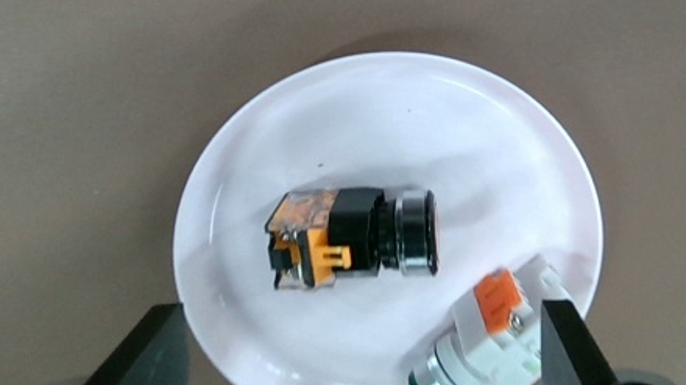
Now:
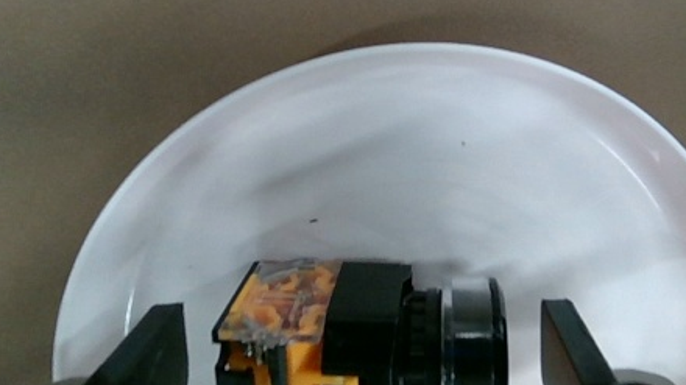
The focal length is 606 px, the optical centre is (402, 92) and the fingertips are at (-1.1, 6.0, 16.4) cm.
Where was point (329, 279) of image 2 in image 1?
[331, 198]
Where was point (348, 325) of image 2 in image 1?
[342, 219]
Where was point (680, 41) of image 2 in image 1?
[542, 37]
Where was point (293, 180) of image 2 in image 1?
[307, 140]
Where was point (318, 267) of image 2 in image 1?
[325, 193]
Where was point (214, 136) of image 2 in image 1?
[256, 117]
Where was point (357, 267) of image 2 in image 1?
[348, 191]
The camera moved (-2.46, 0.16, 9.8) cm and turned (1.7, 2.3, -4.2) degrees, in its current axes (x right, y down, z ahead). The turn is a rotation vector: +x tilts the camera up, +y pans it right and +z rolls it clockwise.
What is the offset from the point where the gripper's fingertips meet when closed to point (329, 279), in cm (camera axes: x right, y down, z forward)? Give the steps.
Match in image 1: (331, 198)
Lens distortion: small
Without the rotation = (331, 198) rotated by (-1.7, -2.3, 4.2) degrees = (297, 211)
Shift in y = 211 - 279 = -68 px
Pixels from centre = 211 - 92 = 119 px
Depth = (focal length * move down - pixels from centre * move ahead) / shift = (606 * 0.16 - 119 * 9.8) / (-68) = (96.96 - 1166.2) / (-68) = -1069.24 / (-68) = 15.7 cm
Right of the camera = (x - centre x) * depth / focal length = (329 - 402) * 15.7 / 606 = -1.9 cm
Down from the camera = (y - centre y) * depth / focal length = (279 - 92) * 15.7 / 606 = 4.8 cm
Offset = (right, down, depth) - fingertips = (-1.9, 4.8, 15.7) - (-1.1, 6.0, 16.4) = (-0.8, -1.2, -0.7) cm
Between the fingers? maybe
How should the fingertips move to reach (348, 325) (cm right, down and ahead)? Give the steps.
Match in image 1: (342, 219)
Lens distortion: small
Without the rotation = (342, 219) rotated by (-1.7, -2.3, 4.2) degrees = (307, 233)
Shift in y = 233 - 325 = -92 px
Pixels from centre = 233 - 92 = 141 px
Depth = (focal length * move down - pixels from centre * move ahead) / shift = (606 * 0.16 - 141 * 9.8) / (-92) = (96.96 - 1381.8) / (-92) = -1284.84 / (-92) = 14.0 cm
Right of the camera = (x - centre x) * depth / focal length = (348 - 402) * 14.0 / 606 = -1.2 cm
Down from the camera = (y - centre y) * depth / focal length = (325 - 92) * 14.0 / 606 = 5.4 cm
Offset = (right, down, depth) - fingertips = (-1.2, 5.4, 14.0) - (-1.1, 6.0, 16.4) = (-0.1, -0.6, -2.4) cm
Between the fingers? yes
